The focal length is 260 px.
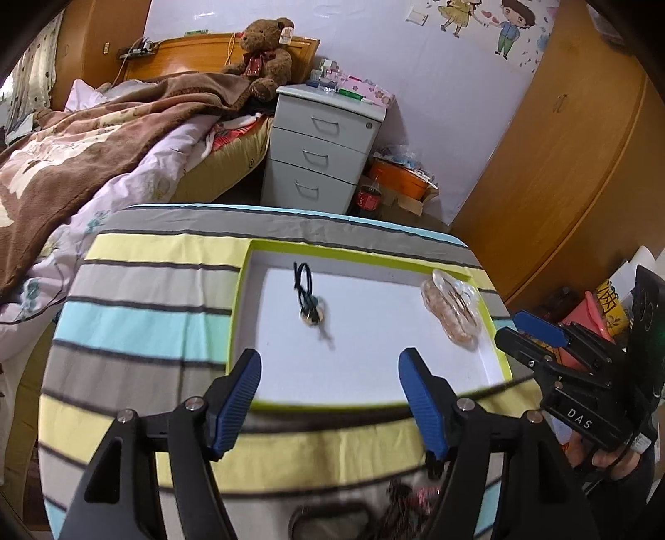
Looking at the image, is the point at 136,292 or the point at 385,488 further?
the point at 136,292

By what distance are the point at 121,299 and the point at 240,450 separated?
175 mm

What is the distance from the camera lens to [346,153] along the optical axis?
2.827 ft

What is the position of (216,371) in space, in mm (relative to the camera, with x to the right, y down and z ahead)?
(-88, 67, 179)

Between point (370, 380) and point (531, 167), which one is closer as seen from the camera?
point (370, 380)

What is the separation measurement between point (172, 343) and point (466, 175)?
1.510m

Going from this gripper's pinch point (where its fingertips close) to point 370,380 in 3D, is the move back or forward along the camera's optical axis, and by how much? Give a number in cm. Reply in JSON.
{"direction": "forward", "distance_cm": 8.0}

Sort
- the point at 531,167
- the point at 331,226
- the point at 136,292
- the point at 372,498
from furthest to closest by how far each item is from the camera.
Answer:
the point at 531,167
the point at 331,226
the point at 136,292
the point at 372,498

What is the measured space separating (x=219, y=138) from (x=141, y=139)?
0.275m

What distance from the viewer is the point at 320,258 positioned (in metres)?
0.262

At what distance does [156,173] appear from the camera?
0.417 metres

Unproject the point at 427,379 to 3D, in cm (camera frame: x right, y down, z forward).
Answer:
(3.8, 3.6, 8.9)

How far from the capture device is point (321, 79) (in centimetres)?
82.4

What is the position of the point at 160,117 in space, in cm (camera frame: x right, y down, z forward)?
(-50.7, -50.8, 51.8)

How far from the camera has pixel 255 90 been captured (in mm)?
747

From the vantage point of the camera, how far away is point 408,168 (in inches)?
45.03

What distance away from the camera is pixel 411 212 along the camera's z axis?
3.670 feet

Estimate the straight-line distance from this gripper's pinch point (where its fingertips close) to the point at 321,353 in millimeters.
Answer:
88

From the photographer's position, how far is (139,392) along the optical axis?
0.476 ft

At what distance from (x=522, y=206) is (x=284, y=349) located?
0.981 m

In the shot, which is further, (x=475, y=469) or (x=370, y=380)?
(x=370, y=380)

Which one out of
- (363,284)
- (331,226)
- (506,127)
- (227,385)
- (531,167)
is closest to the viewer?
(227,385)

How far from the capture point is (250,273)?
0.243 metres

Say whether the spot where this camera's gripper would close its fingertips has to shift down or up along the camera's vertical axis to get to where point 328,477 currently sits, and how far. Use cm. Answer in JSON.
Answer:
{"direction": "down", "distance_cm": 10.7}

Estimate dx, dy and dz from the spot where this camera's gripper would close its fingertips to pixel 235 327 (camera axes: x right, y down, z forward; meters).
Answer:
(-0.072, -0.002, 0.056)

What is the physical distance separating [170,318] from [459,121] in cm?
145.2

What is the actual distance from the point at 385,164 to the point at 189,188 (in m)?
0.868
